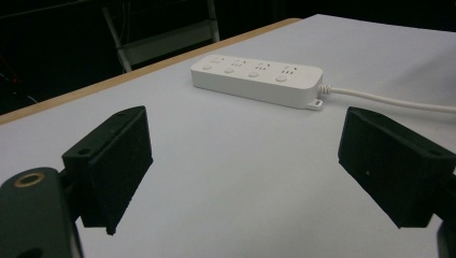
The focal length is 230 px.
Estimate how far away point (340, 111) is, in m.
0.294
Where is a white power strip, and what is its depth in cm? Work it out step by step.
Location: (257, 80)
Opposite edges: (192, 73), (319, 89)
Size in pixels = √((319 - 192)² + (89 - 73)²) = 128 px
Real size ≈ 19.6 cm
Distance from the camera = focal length · real size / size in pixels = 230 · 19.6 / 128 = 35.2 cm
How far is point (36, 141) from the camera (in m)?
0.328
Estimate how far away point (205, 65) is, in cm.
38.7
